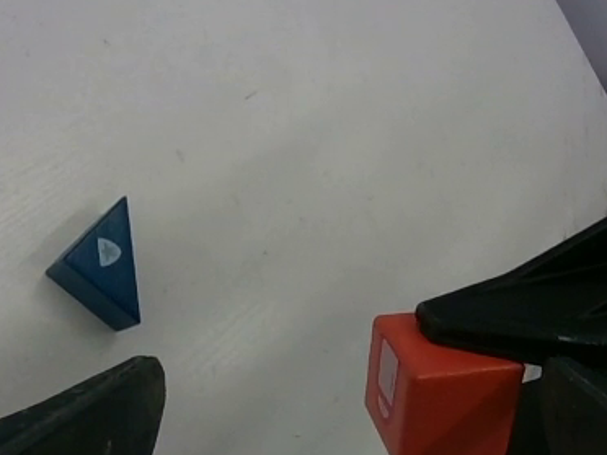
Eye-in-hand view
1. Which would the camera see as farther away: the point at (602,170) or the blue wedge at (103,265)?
The point at (602,170), it's more distant.
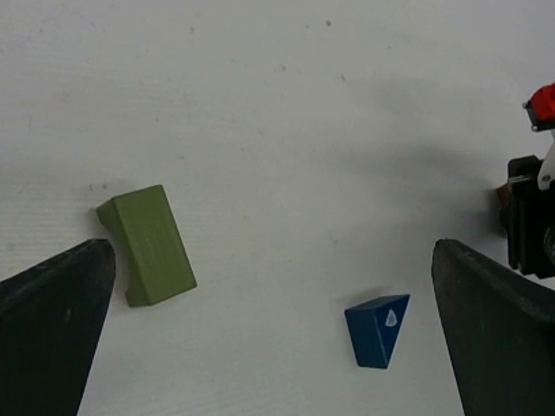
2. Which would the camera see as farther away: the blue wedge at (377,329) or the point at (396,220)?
The point at (396,220), it's more distant.
